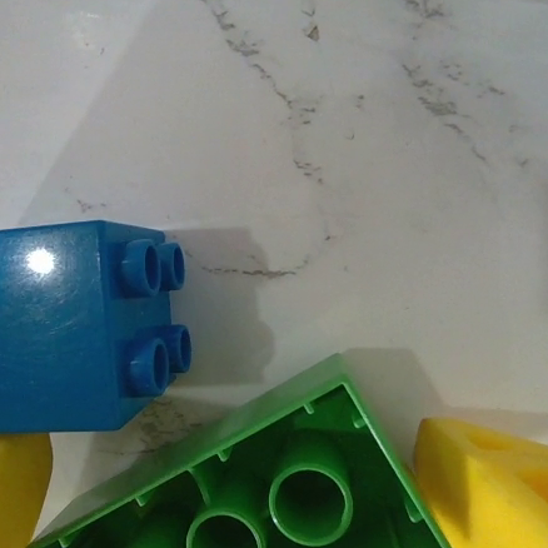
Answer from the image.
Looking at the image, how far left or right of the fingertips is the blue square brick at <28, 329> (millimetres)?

Estimate: 31mm left.

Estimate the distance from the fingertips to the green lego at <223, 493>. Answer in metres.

The fingertips are 0.012m from the green lego at <223, 493>.

